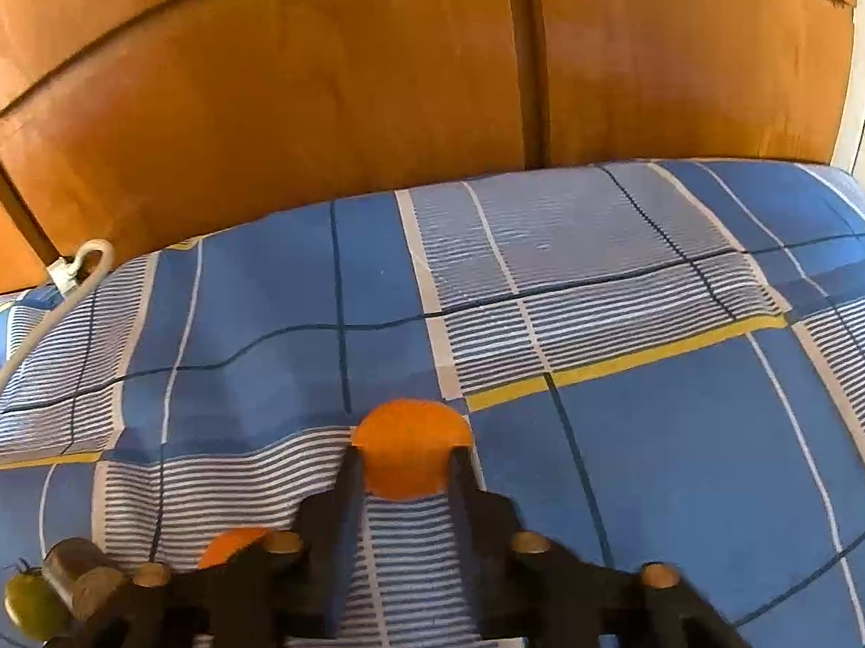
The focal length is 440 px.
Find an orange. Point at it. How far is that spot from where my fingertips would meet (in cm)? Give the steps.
Where the fingertips would meet: pixel (408, 462), depth ~ 12.9 cm
Orange: pixel (407, 437), depth ~ 12.3 cm
Forward = object depth - fingertip depth = 12.3 - 12.9 = -0.6 cm
Right of the fingertips ~ 0.0 cm
Down from the fingertips ~ -0.9 cm
Total distance = sqrt(forward**2 + right**2 + down**2) = sqrt((-0.6)**2 + 0.0**2 + (-0.9)**2) = 1.1 cm
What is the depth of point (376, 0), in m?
0.19
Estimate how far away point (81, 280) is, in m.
0.27
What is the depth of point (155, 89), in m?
0.20
